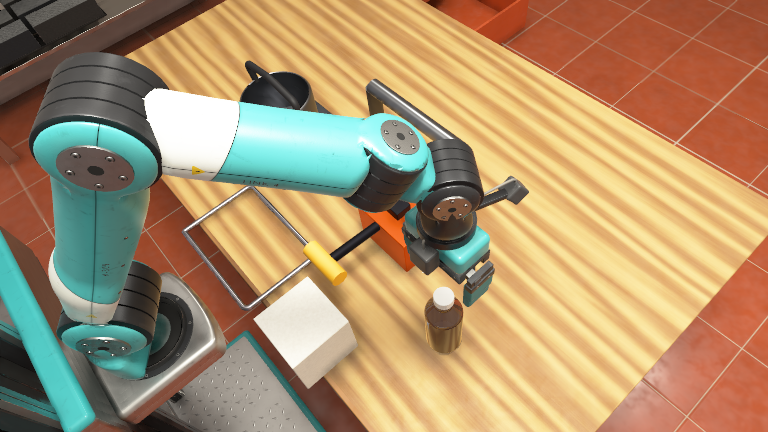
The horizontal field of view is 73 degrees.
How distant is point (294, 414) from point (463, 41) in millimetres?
1162

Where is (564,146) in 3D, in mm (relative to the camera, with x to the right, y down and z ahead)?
(415, -160, 1204)

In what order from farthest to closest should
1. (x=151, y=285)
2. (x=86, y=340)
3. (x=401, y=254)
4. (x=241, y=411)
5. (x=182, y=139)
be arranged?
(x=241, y=411), (x=401, y=254), (x=151, y=285), (x=86, y=340), (x=182, y=139)

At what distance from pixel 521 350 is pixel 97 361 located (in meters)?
0.684

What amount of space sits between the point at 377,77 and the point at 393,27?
0.210 m

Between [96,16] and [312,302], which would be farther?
[96,16]

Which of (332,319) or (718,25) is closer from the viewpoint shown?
(332,319)

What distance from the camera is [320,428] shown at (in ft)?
4.887

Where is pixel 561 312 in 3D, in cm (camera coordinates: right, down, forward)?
(33.4, 18.2, 98.5)

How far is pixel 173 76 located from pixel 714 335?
1.828 metres

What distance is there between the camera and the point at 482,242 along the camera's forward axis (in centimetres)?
59.1

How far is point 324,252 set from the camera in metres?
0.956

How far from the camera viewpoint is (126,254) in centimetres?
53.3

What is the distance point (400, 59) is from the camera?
1.425 m

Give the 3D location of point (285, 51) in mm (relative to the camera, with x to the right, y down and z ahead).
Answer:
(-281, -469, 1491)

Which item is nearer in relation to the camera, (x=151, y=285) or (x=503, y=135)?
(x=151, y=285)

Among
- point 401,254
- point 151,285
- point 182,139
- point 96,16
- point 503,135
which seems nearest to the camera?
point 182,139

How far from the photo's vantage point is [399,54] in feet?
4.713

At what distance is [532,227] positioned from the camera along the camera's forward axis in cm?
109.3

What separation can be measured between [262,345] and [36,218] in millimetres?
1206

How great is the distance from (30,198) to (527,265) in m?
2.201

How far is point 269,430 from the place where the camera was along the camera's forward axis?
1.498 m

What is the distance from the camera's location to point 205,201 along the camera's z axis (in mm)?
1216
